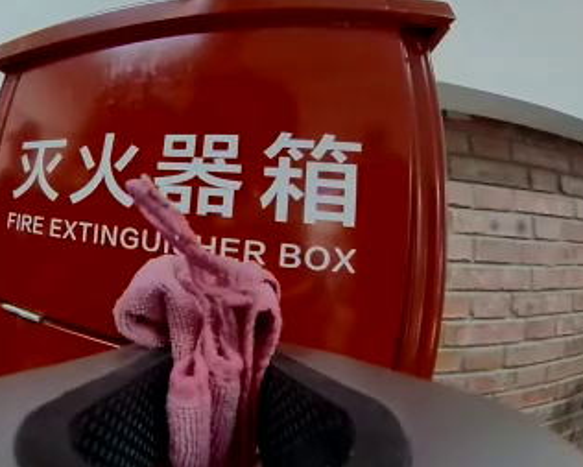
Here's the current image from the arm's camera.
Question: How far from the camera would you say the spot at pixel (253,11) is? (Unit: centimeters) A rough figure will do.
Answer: 13 centimeters.

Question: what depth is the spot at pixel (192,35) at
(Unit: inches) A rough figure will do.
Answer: 5 inches.

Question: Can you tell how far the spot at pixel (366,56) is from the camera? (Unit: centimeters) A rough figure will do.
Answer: 14 centimeters.

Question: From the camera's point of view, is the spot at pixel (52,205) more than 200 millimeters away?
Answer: Nope.

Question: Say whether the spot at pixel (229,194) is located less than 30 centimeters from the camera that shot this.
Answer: Yep.

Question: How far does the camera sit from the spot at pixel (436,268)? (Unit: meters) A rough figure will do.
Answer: 0.14 meters.

